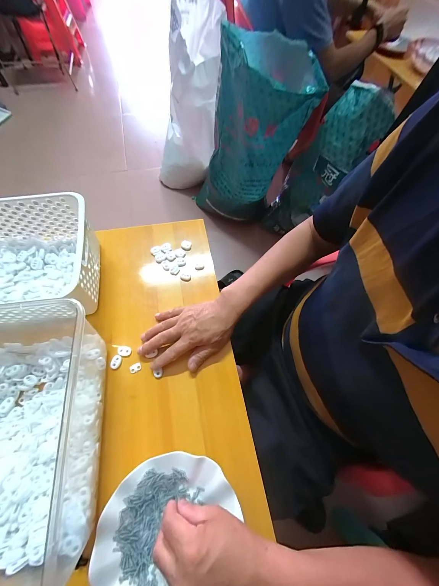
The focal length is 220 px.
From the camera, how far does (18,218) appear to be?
40.3cm

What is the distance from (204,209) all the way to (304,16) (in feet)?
2.256

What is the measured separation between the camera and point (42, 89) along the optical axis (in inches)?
63.23

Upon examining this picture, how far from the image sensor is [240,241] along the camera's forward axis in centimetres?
122.7

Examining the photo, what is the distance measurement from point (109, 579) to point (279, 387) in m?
0.350

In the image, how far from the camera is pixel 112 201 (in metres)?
1.433

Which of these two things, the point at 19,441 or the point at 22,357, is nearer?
the point at 19,441

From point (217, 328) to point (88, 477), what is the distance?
0.259 metres

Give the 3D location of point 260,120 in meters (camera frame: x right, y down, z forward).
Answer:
(0.128, -0.532, 0.683)

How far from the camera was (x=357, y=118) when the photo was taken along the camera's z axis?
0.670 m

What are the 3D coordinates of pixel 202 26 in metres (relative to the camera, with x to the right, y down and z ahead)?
(-0.059, -0.925, 0.766)

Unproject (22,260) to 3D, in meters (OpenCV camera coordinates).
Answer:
(-0.370, -0.061, 0.414)

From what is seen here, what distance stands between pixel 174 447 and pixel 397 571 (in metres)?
0.283

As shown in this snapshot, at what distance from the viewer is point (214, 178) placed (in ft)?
3.131

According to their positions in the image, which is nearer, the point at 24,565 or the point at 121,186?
the point at 24,565

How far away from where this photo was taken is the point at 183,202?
1320mm

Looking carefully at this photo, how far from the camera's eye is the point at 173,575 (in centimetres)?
22.6

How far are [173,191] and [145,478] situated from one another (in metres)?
1.247

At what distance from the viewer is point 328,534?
0.655 meters

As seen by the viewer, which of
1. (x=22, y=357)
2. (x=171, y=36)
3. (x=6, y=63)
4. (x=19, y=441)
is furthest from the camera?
(x=6, y=63)

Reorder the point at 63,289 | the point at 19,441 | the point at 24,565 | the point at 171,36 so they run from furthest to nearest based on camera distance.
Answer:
the point at 171,36 > the point at 63,289 > the point at 19,441 > the point at 24,565

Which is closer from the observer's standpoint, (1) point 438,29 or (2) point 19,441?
(2) point 19,441

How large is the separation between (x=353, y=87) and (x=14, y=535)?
118.7 cm
